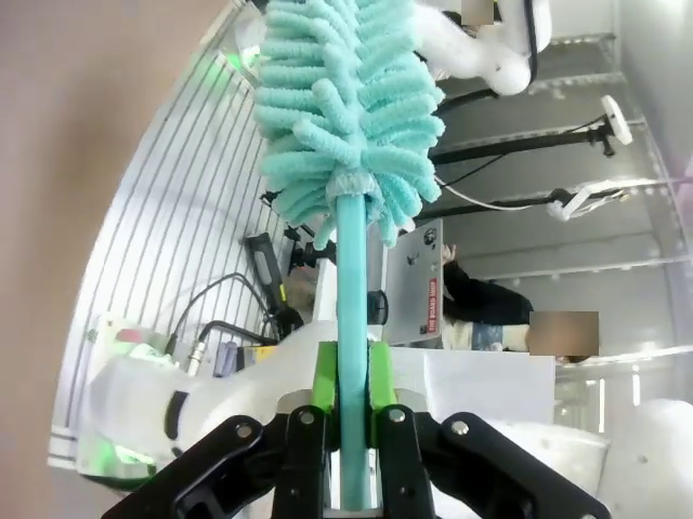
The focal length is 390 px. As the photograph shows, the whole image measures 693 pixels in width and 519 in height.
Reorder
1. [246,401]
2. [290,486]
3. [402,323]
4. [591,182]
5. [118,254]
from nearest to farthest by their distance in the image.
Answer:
[290,486]
[246,401]
[118,254]
[402,323]
[591,182]

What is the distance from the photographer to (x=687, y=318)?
6.645ft

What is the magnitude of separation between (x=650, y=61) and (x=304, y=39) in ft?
11.72

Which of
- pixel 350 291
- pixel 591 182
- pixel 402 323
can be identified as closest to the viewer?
pixel 350 291

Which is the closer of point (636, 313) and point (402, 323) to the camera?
point (402, 323)

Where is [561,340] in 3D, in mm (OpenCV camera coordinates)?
(876, 305, 1431)

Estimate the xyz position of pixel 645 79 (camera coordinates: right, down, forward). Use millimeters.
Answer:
(2509, -1568, 2349)

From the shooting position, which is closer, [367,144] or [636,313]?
[367,144]

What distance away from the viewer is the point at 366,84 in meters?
0.13

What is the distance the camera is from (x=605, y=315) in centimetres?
231.1

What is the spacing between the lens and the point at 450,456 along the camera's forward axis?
93mm

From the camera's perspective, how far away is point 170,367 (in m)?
0.48

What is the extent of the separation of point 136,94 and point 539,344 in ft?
5.24

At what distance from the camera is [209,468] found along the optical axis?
0.08 m

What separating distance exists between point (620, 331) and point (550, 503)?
2.88 m

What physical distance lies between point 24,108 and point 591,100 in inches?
143.96

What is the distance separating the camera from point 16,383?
26.1 cm

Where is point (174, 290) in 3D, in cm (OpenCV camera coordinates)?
(-29.1, 4.2, 62.0)

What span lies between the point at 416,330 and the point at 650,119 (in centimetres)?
310.0

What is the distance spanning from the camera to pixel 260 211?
2.788ft

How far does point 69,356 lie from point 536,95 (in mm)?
3585

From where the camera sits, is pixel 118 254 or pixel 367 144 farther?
pixel 118 254

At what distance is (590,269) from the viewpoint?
2435 mm
